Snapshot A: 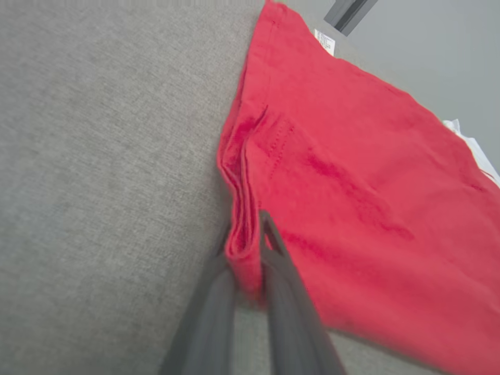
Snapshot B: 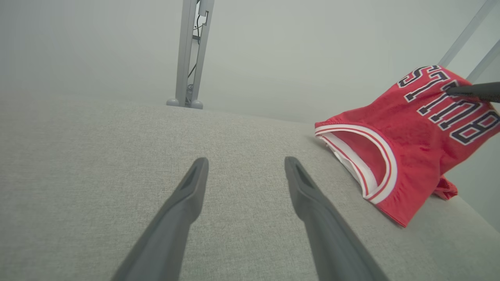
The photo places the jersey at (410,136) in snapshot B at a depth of 10.7 inches.
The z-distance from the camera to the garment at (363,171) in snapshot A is 6.6 inches.
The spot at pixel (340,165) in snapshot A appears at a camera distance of 5.9 inches.
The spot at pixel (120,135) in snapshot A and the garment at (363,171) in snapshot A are 5.6 inches apart.
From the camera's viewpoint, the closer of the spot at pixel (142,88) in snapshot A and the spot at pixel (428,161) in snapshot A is the spot at pixel (142,88) in snapshot A.
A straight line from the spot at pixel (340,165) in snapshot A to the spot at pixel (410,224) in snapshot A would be 2.6 inches long.
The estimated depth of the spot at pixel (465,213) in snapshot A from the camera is 8.1 inches.
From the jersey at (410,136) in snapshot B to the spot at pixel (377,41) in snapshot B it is 21.5 inches.
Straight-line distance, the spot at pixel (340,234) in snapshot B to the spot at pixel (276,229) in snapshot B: 5.7 inches.
